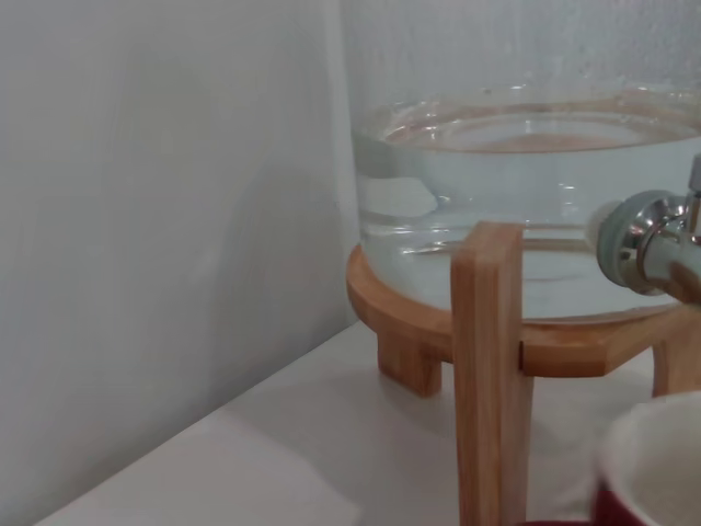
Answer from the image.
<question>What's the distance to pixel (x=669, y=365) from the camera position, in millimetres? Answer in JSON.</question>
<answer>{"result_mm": 300}</answer>
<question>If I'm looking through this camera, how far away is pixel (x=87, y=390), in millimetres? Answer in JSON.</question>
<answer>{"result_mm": 318}</answer>
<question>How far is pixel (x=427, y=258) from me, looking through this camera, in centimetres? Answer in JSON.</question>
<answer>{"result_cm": 23.6}</answer>
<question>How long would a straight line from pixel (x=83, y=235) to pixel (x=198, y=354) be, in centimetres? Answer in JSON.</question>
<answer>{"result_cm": 9.8}</answer>
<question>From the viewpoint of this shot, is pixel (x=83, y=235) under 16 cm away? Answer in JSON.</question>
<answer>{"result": false}</answer>
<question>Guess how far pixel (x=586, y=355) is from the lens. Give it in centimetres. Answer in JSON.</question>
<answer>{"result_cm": 21.3}</answer>
